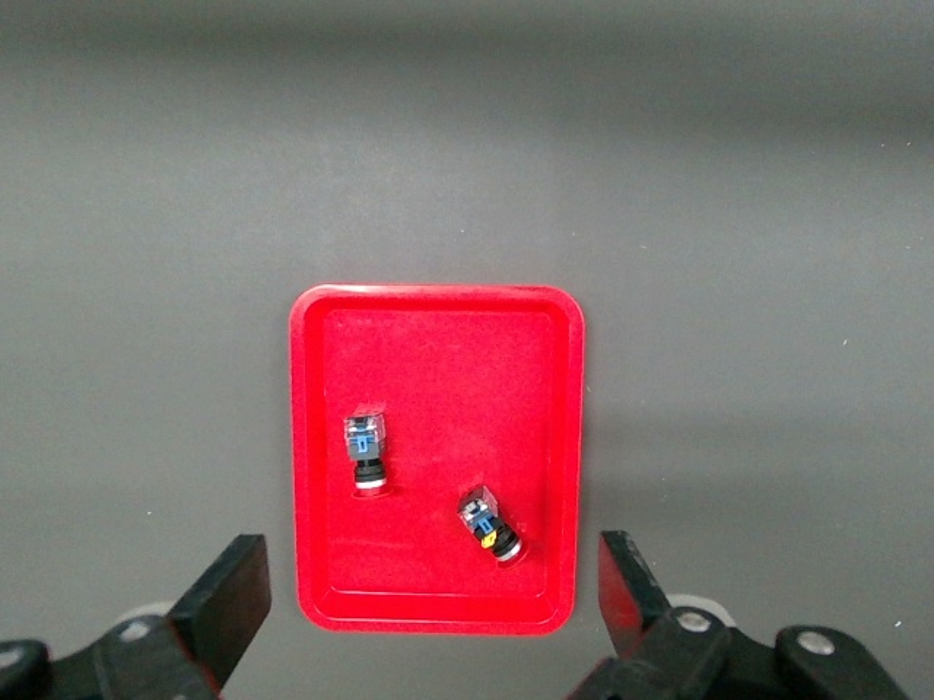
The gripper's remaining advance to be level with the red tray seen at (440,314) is 37.5 centimeters.
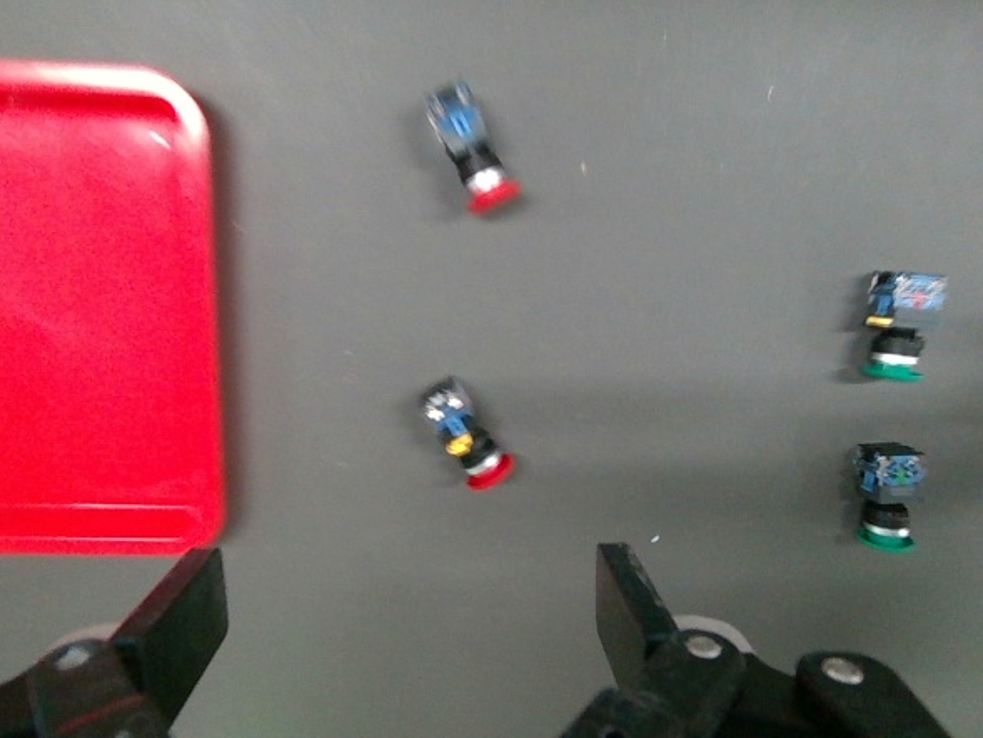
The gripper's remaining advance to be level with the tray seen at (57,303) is 29.3 centimeters.
